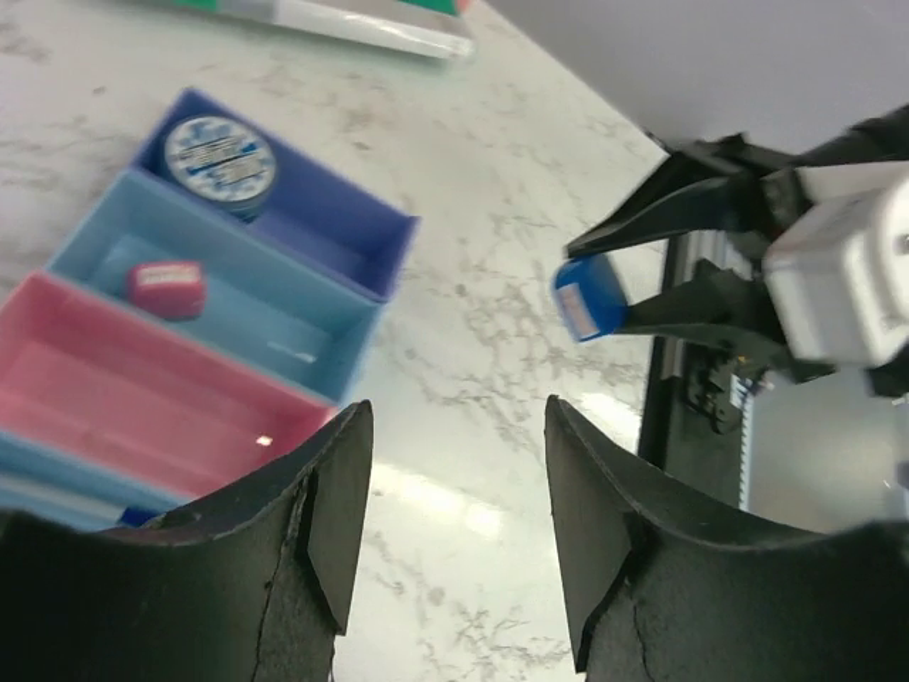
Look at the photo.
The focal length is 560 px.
Operator: Would the fingertips overshoot the level of the pink bin @ 102,387 were the gripper moved 25 cm forward along its axis?
Robot: Yes
Operator: If the gripper wants to line up with the blue bin @ 279,316, which way should it move laterally?
Robot: Left
Operator: If we want the gripper closer to the pink bin @ 102,387, do we nudge it right or left?
Robot: Left
Operator: Right or left? Which way must the pink eraser be moved for it to appear horizontally centred in the photo?
Robot: Right
Operator: Is 7.4 cm of forward travel too little to carry the fingertips to the point where they line up with the pink eraser?
Robot: Yes
